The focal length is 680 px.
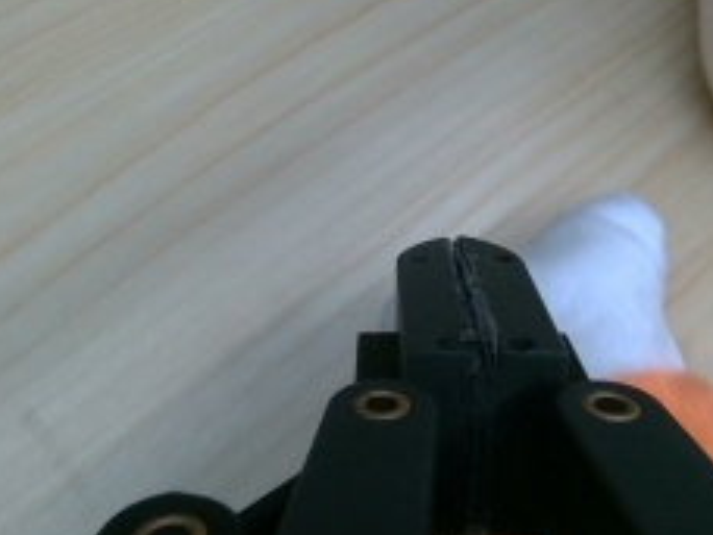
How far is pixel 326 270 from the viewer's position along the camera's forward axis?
14.6 centimetres

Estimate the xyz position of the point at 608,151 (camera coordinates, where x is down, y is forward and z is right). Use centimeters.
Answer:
(-2.8, 16.1, 6.1)

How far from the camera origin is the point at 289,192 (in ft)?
0.503

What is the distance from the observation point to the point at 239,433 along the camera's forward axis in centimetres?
13.2

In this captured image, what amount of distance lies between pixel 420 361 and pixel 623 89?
0.406ft

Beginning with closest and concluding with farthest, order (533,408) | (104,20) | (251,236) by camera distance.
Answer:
(533,408) < (251,236) < (104,20)

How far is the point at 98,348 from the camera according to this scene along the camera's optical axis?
13.8cm

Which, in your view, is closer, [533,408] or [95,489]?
[533,408]

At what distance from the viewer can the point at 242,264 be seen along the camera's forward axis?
0.146 metres

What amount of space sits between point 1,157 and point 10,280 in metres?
0.030

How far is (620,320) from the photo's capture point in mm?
119

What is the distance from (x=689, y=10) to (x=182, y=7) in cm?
13.6

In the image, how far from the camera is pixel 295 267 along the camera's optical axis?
0.479 feet

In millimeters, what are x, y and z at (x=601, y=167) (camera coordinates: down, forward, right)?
(-24, 159, 59)

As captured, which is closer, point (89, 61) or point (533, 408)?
point (533, 408)

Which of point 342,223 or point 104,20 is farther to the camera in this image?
point 104,20

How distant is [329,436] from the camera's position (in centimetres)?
6.7

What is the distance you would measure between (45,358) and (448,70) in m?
0.113

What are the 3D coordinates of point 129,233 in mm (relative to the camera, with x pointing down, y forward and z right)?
(-7, 148, -48)

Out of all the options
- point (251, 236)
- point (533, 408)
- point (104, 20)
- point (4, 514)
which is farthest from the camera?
point (104, 20)

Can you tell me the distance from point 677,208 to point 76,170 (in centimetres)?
13.8

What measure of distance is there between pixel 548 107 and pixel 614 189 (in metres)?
0.026

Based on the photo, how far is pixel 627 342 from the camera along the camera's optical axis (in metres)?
0.116
